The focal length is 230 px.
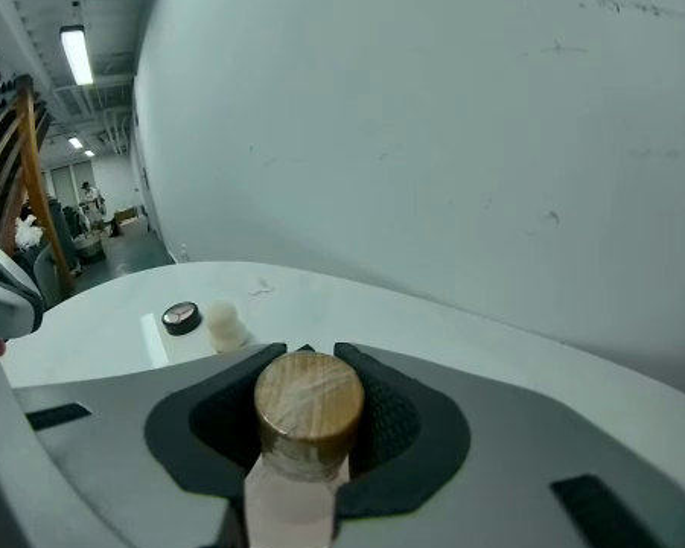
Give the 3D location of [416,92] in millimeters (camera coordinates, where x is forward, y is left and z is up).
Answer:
(193, -83, 185)

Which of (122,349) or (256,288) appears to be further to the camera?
(256,288)

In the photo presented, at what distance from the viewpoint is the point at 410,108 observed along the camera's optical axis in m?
0.206

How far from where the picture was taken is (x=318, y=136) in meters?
0.297

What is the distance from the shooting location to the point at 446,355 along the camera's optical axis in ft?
0.758

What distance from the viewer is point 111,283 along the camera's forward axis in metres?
0.347

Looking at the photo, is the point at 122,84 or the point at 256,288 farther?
the point at 122,84

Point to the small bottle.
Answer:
(297, 498)

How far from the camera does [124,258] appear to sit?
106.37 inches

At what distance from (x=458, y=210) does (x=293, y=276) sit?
268 millimetres

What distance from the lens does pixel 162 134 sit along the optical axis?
3.205 ft

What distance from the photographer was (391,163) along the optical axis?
0.250m

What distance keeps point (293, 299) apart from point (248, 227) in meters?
0.325

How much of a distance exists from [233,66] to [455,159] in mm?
511

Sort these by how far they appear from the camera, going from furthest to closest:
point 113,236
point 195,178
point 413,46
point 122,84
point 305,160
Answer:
1. point 113,236
2. point 122,84
3. point 195,178
4. point 305,160
5. point 413,46

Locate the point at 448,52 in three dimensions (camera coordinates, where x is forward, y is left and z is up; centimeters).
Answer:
(15.4, -11.1, 20.6)

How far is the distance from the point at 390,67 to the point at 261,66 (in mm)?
278

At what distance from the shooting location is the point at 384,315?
29.4 centimetres
